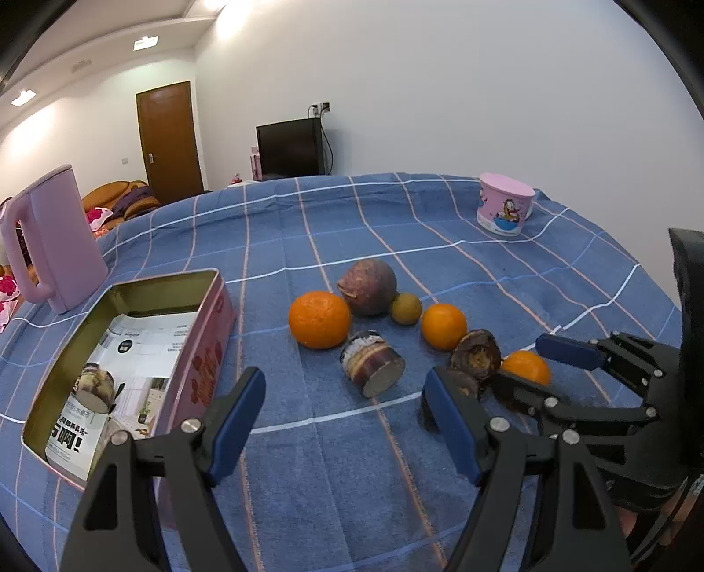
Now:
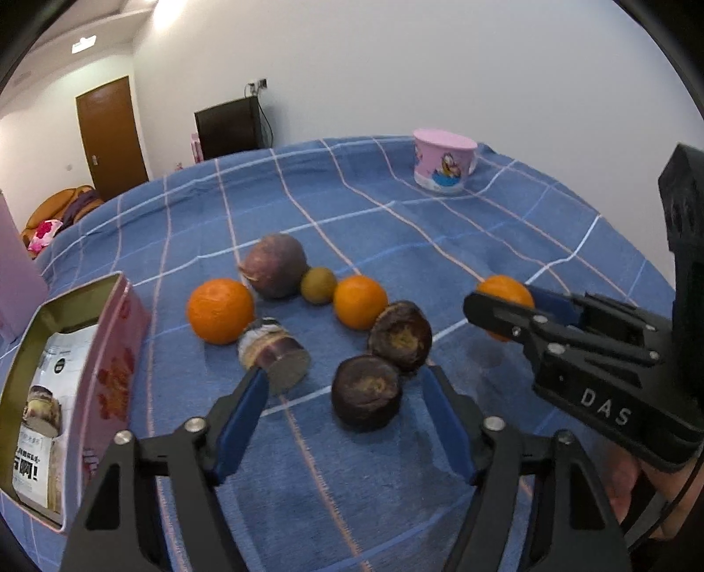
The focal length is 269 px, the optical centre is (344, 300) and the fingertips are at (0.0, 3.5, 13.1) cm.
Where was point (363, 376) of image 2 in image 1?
[451, 384]
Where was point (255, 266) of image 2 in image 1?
[355, 285]
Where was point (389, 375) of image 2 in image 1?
[472, 387]
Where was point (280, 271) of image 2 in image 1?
[378, 292]
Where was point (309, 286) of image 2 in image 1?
[399, 308]
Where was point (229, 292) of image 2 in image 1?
[333, 304]
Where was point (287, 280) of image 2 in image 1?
[383, 301]
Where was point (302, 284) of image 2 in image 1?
[393, 306]
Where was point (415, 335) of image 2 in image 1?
[488, 357]
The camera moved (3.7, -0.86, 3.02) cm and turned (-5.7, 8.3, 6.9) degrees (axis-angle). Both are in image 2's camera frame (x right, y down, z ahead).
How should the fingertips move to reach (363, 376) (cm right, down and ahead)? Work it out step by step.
In image 1: (451, 384)
Lens distortion: too large to triangulate
Estimated depth ≈ 12.7 cm
Right of the camera = (x - centre x) × depth / focal length = (363 - 344) × 12.7 / 269 = 0.9 cm
Down from the camera = (y - centre y) × depth / focal length = (376 - 300) × 12.7 / 269 = 3.6 cm
Offset = (right, down, depth) - fingertips = (0.9, 3.6, 12.7) - (0.0, 3.5, 13.1) = (0.9, 0.1, -0.4) cm
Between the fingers? yes
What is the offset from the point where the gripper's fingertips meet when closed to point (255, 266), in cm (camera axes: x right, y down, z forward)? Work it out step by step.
In image 1: (355, 285)
Lens distortion: too large to triangulate
Estimated depth ≈ 17.6 cm
Right of the camera ≈ -6.1 cm
Down from the camera ≈ -2.3 cm
Offset = (right, down, depth) - fingertips = (-6.1, -2.3, 17.6) - (0.0, 3.5, 13.1) = (-6.1, -5.8, 4.5) cm
Between the fingers? no
